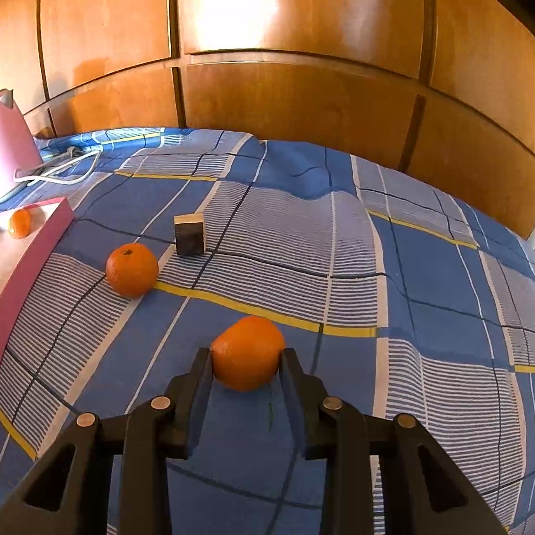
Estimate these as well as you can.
Determine the length of the dark cut block. A rough figure will do.

Estimated 34 millimetres.

width of the orange? A rough figure will do.

It measures about 39 millimetres.

between the dark cut block and the orange which is further from camera

It would be the dark cut block.

To pick up the dark cut block, how wide is it across? A rough figure will do.

Probably around 23 millimetres.

What's the distance between the dark cut block @ [189, 239] and the cloth @ [436, 288]? A rough figure will do.

I get 220 millimetres.

